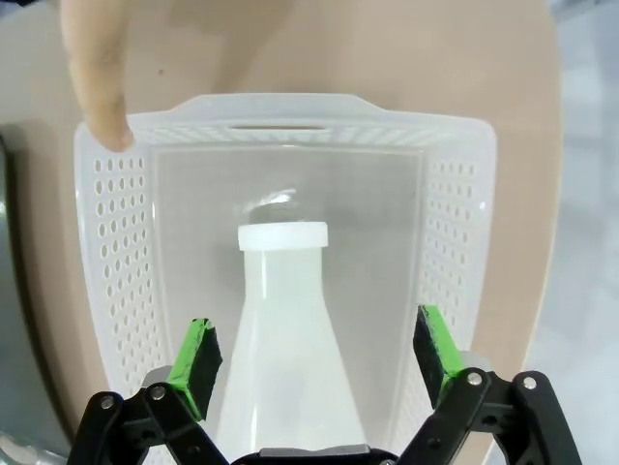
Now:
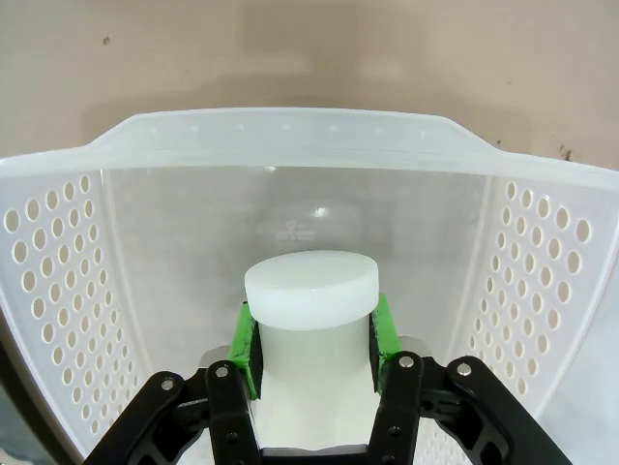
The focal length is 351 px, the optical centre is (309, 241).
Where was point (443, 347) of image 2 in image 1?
[403, 303]
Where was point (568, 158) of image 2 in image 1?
hidden
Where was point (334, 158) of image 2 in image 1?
[295, 120]
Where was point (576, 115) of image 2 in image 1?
[490, 114]
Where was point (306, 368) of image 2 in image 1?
[286, 277]
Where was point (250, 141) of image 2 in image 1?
[254, 112]
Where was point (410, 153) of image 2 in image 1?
[333, 115]
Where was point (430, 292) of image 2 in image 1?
[386, 251]
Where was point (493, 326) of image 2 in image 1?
[434, 270]
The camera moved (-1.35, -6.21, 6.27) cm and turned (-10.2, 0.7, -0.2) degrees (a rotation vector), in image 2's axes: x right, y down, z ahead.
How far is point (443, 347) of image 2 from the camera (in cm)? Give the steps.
Same point in image 1: (403, 303)
Lens distortion: too large to triangulate
Depth ≈ 19.2 cm
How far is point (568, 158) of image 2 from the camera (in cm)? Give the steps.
Same point in image 1: hidden, so can't triangulate
Depth ≈ 14.8 cm
